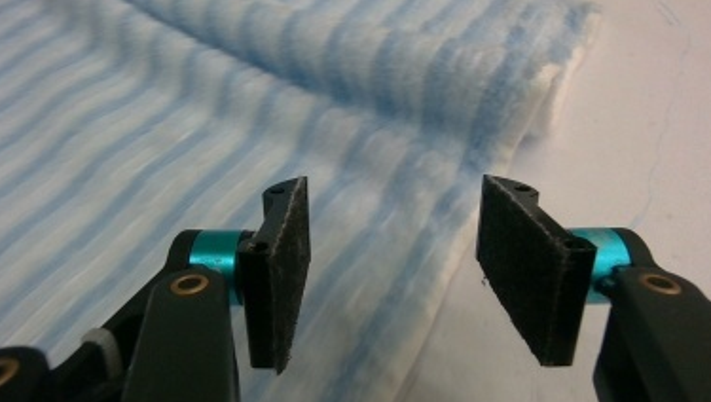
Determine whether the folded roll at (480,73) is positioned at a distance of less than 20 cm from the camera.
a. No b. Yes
b
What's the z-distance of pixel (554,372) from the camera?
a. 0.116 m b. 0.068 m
a
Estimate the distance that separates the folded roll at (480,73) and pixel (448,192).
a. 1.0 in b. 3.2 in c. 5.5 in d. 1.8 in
d
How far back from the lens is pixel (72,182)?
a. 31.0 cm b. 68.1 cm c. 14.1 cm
c
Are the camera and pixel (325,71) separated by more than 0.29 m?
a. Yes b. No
b
